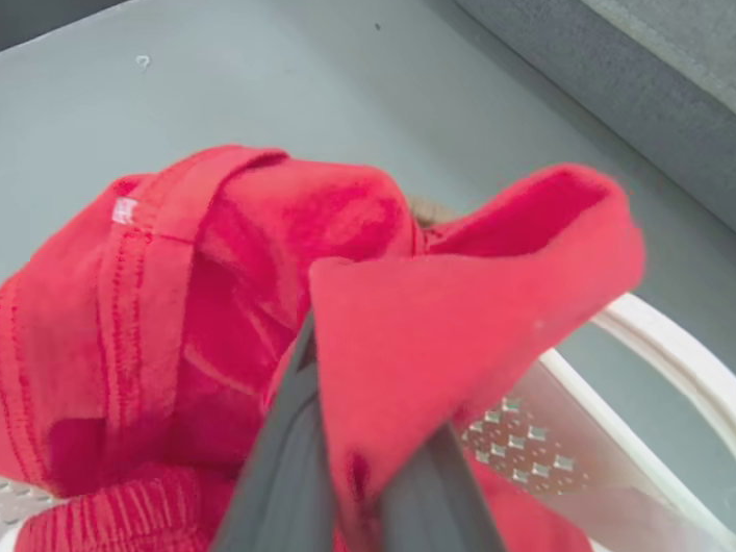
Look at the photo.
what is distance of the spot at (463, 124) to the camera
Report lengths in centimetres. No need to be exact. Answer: 40
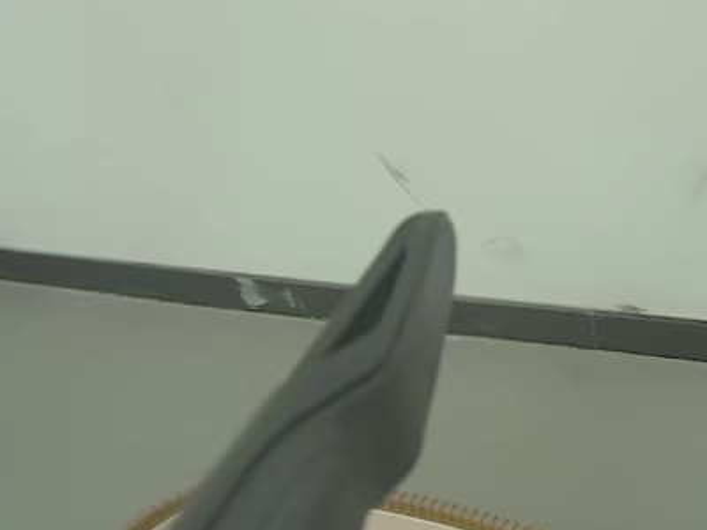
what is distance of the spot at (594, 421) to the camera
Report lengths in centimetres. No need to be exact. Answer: 70
